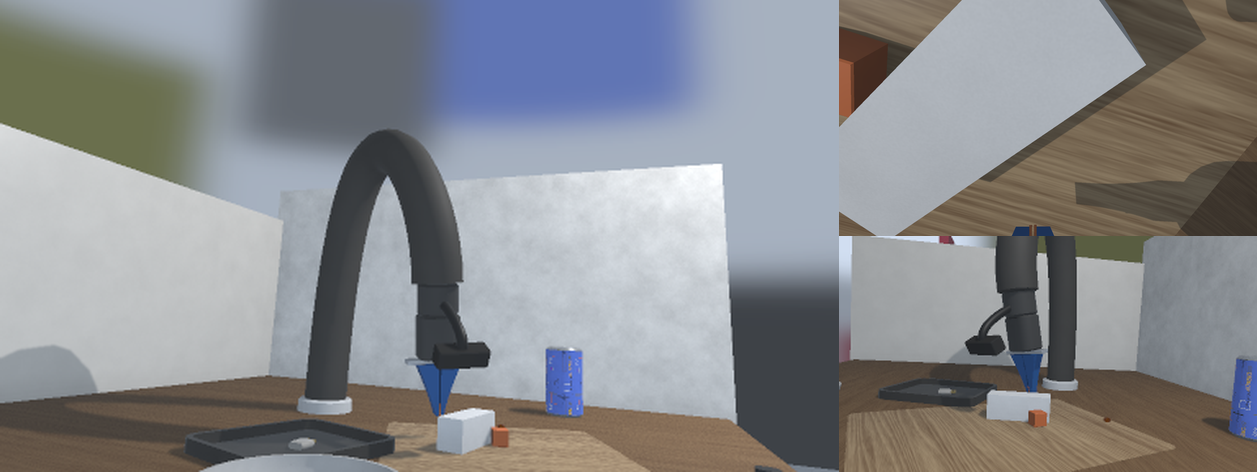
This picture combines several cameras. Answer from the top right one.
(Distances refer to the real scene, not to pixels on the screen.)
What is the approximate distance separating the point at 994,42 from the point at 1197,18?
0.223ft

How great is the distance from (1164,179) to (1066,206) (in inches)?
1.76

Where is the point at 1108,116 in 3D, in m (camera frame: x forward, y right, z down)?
(0.116, 0.023, 0.000)

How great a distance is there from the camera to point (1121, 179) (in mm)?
131

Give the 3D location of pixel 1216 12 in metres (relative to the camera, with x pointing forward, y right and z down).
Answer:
(0.095, 0.052, -0.033)

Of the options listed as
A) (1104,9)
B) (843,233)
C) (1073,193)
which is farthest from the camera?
(843,233)

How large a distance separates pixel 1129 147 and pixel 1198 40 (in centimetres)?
4.7

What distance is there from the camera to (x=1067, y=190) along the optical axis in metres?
0.136

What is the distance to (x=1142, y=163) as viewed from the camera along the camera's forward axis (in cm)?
12.6

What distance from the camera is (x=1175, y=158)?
0.123m

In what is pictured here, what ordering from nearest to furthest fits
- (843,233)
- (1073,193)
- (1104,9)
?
1. (1104,9)
2. (1073,193)
3. (843,233)

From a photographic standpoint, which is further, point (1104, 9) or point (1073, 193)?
point (1073, 193)

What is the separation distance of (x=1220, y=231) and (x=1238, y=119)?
0.061m

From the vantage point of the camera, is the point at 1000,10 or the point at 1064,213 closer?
the point at 1000,10

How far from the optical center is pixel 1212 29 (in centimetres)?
9.7

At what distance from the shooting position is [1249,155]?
0.395 feet

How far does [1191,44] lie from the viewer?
0.328 feet

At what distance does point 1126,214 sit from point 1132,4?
0.093m

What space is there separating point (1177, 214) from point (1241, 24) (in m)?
0.085

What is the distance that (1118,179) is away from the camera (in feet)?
0.429

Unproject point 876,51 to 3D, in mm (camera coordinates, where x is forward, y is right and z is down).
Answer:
(100, -56, -22)

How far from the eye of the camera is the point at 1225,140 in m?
0.117
